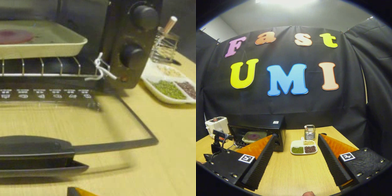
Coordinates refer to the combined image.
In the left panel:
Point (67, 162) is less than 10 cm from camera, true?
No
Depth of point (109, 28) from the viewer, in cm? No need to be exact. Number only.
27
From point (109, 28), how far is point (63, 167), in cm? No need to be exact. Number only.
21
